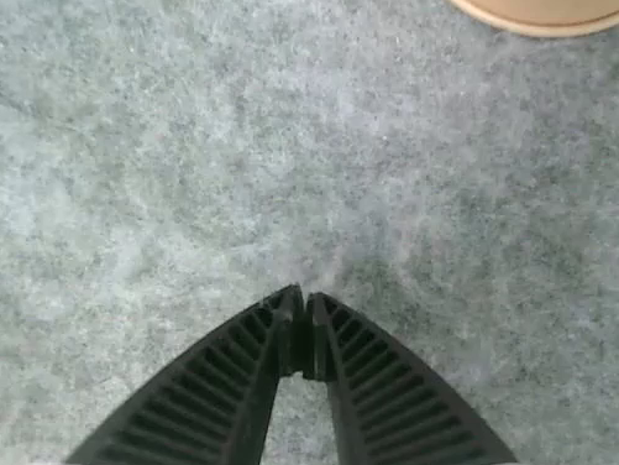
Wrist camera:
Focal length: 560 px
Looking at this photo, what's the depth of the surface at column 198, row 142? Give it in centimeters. 14.1 centimeters
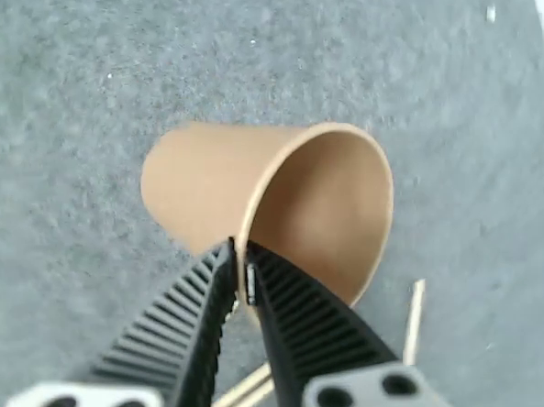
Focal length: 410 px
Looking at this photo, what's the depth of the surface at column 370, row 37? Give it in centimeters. 28.0 centimeters
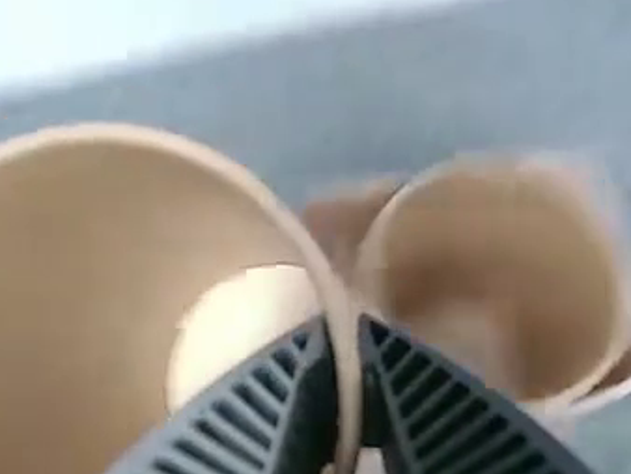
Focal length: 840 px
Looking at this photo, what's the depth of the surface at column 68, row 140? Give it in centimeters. 14.6 centimeters
